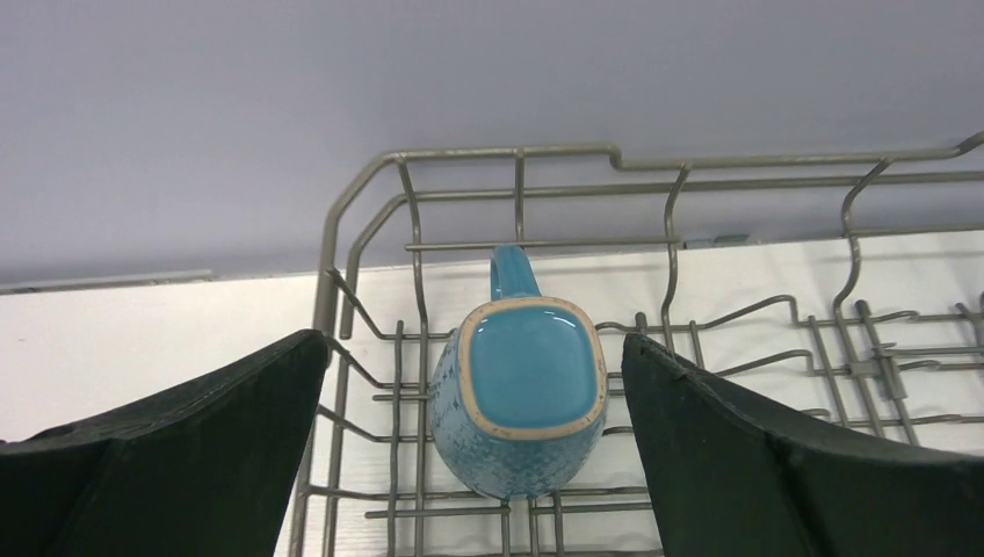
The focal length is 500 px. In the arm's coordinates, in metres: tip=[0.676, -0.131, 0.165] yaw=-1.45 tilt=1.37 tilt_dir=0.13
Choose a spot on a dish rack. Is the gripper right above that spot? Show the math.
Dish rack: pixel (873, 371)
Going straight down, the gripper lands at: (476, 365)
Error right in the image ~ 0.215 m
Error up in the image ~ 0.034 m
Image right, in the arm's axes = (cos(yaw), sin(yaw)) = (cos(-1.45), sin(-1.45)) = (0.121, -0.993)
Image up, in the arm's axes = (-sin(yaw), cos(yaw)) = (0.993, 0.121)
Move = error right * image right + error up * image up = 0.215 * (0.121, -0.993) + 0.034 * (0.993, 0.121) = (0.060, -0.209) m
Target = tip + move = (0.676, -0.131) + (0.060, -0.209) = (0.736, -0.340) m
Length of the move = sqrt(0.060**2 + (-0.209)**2) = 0.217 m
Lined up (within 0.02 m)? 0.217 >= 0.02, so no
